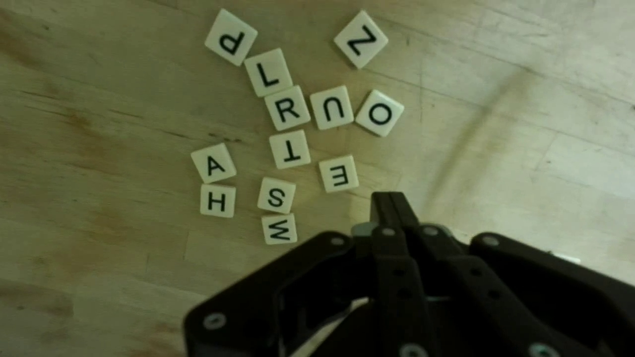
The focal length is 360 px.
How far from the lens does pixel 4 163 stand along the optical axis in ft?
0.651

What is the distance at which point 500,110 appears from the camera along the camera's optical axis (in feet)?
0.613

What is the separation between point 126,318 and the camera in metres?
0.245

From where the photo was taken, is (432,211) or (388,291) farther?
(432,211)

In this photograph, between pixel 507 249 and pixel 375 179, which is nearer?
pixel 507 249

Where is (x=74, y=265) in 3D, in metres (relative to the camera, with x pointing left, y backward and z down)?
(0.153, -0.227, 0.053)

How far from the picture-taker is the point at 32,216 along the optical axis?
0.697 ft

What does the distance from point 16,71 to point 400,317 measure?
0.689 ft

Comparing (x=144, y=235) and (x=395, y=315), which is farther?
(x=144, y=235)

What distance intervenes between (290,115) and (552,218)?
0.164 metres

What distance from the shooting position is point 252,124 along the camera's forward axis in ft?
0.622

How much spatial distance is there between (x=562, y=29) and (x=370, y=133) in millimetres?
101

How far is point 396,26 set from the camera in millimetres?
170

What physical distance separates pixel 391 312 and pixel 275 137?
126mm

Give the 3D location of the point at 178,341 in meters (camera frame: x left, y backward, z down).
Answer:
(0.030, -0.078, 0.034)

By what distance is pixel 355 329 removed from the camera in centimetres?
8.6

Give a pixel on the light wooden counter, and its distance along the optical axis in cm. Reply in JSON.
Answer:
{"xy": [123, 277], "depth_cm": 23.1}

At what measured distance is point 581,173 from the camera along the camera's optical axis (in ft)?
0.663
